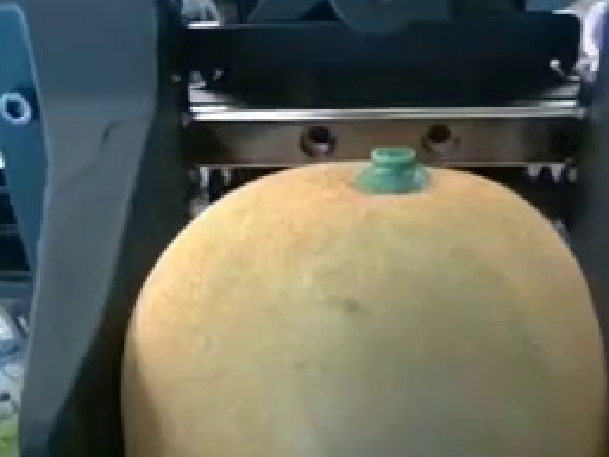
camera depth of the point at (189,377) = 6.7 cm
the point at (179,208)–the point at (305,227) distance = 5.1 cm
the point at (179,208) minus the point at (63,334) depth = 4.0 cm
